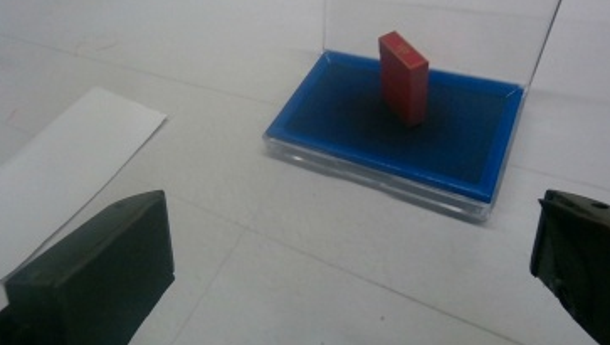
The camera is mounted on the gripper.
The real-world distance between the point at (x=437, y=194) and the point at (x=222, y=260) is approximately 12 cm.
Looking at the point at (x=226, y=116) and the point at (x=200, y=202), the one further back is the point at (x=226, y=116).
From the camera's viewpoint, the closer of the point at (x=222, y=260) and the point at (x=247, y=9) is the point at (x=222, y=260).
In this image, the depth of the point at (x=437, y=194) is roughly 19 cm.
